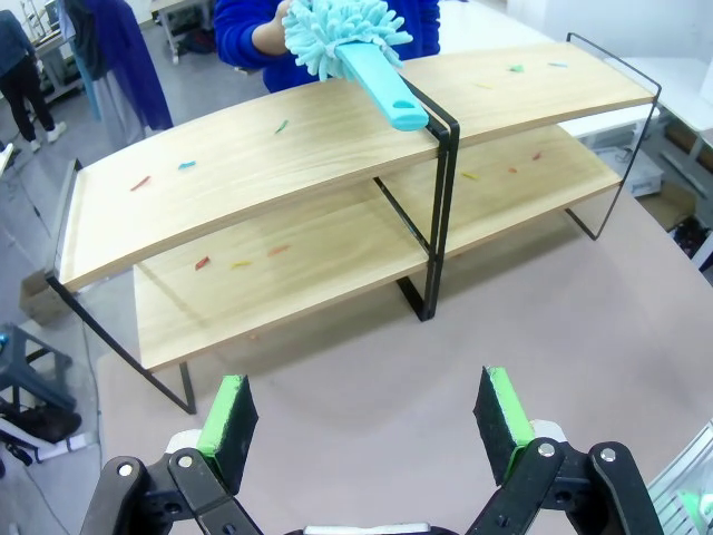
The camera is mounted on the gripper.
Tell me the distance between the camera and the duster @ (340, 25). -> Close to 11.8 inches.
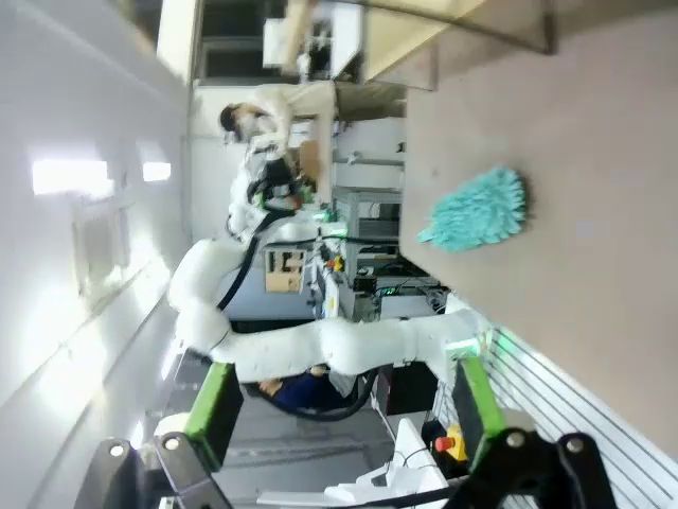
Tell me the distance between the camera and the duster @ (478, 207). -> Close to 23.4 inches.
